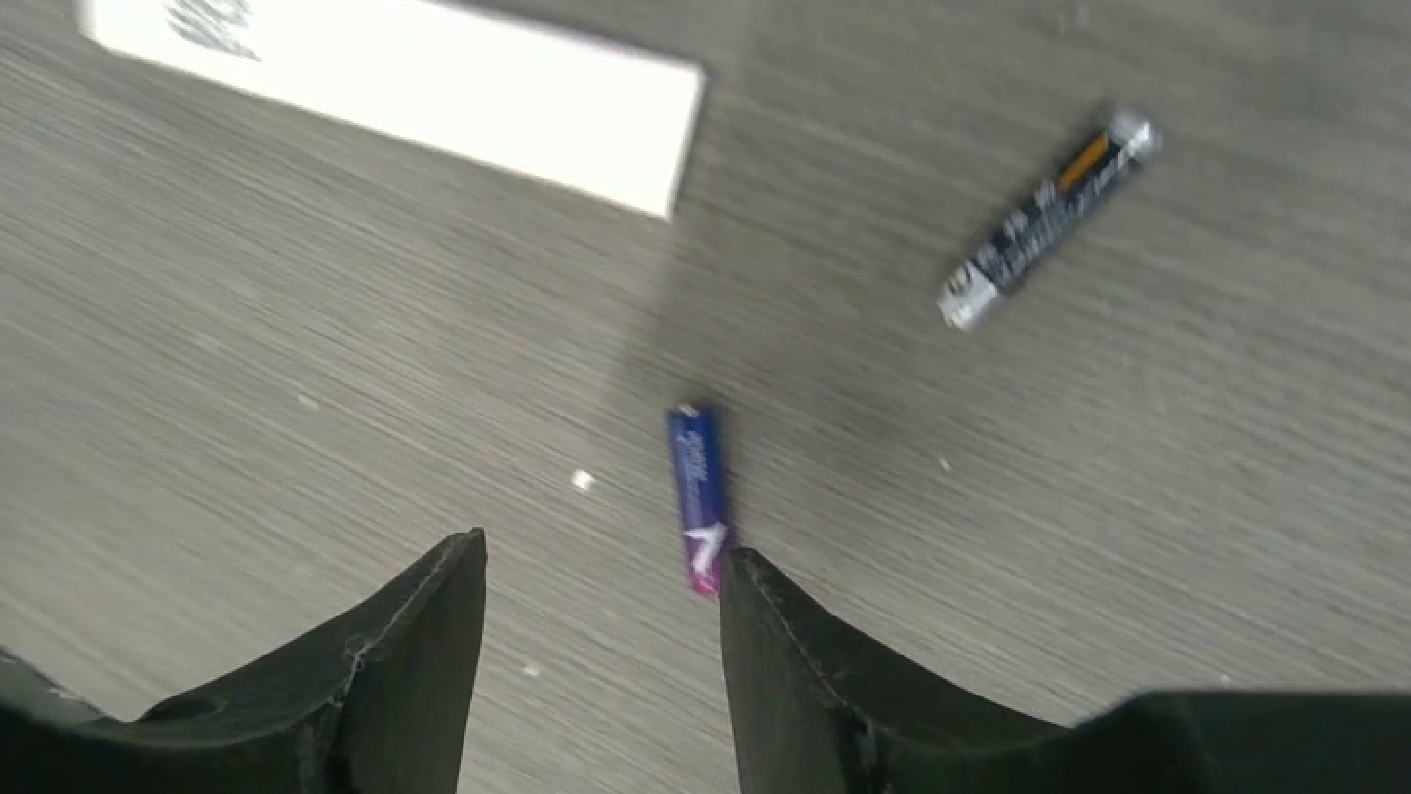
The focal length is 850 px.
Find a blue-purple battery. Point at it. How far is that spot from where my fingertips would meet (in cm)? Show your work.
Where the fingertips would meet: at (598, 561), depth: about 14.9 cm
Blue-purple battery: at (693, 422), depth: about 18.3 cm
Ahead = object depth - fingertip depth = 18.3 - 14.9 = 3.4 cm
Right of the fingertips: about 2.0 cm
Down from the fingertips: about -2.6 cm
Straight-line distance = sqrt(ahead^2 + right^2 + down^2) = sqrt(3.4^2 + 2.0^2 + (-2.6)^2) = 4.7 cm
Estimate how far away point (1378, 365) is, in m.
0.140
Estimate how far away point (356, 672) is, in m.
0.086
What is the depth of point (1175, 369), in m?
0.151
